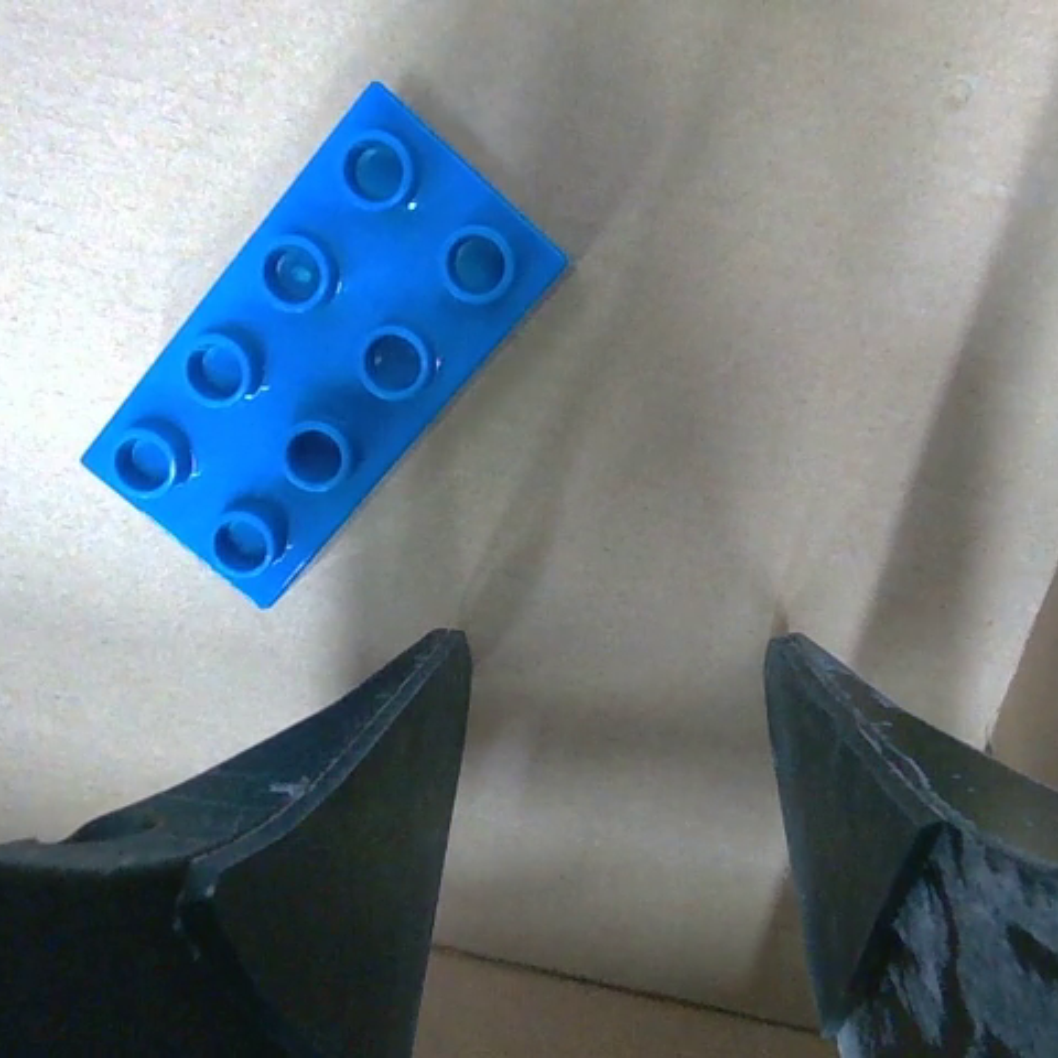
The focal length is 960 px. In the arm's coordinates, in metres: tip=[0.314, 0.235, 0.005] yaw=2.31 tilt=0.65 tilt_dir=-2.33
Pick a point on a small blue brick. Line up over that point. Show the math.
Small blue brick: pixel (389, 274)
Spot straight below the gripper: (618, 650)
Gap right in the picture ~ -0.027 m
Gap up in the picture ~ 0.057 m
Picture right, in the arm's axes = (cos(yaw), sin(yaw)) = (cos(2.31), sin(2.31)) = (-0.674, 0.739)
Picture up, in the arm's axes = (-sin(yaw), cos(yaw)) = (-0.739, -0.674)
Move = gap right * picture right + gap up * picture up = -0.027 * (-0.674, 0.739) + 0.057 * (-0.739, -0.674) = (-0.024, -0.058) m
Target = tip + move = (0.314, 0.235) + (-0.024, -0.058) = (0.290, 0.177) m
Length of the move = sqrt((-0.024)**2 + (-0.058)**2) = 0.063 m
Lined up to begin with (within 0.02 m)? 0.063 >= 0.02, so no
